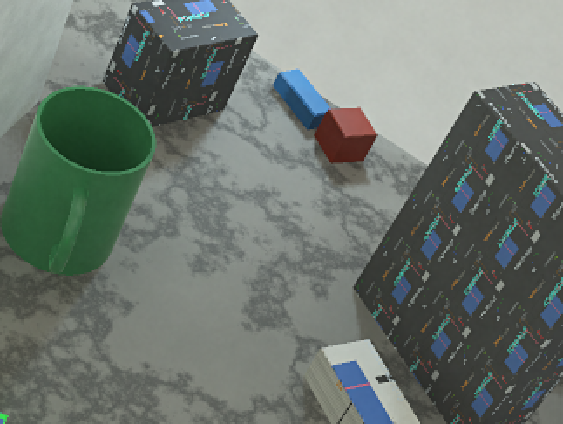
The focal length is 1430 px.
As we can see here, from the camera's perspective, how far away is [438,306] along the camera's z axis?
3.571 ft

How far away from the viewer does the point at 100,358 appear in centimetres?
102.1

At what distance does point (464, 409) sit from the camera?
108.5cm

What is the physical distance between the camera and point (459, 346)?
3.537ft

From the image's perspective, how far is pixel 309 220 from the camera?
1201 mm

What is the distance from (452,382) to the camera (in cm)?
109.1

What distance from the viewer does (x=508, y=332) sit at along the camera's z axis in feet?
3.40
